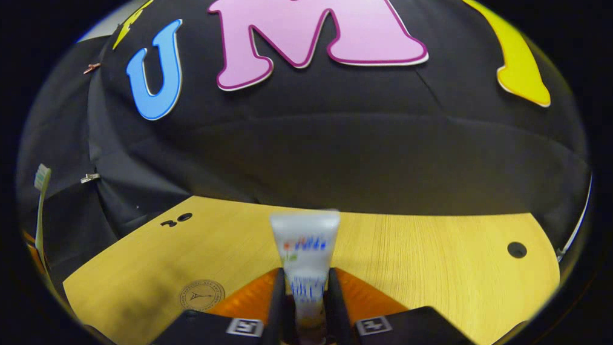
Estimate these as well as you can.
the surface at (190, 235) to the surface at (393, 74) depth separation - 7 inches
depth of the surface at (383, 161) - 13 inches
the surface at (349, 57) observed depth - 10 inches
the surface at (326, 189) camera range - 16 inches
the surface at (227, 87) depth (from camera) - 13 inches
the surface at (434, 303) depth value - 6 inches
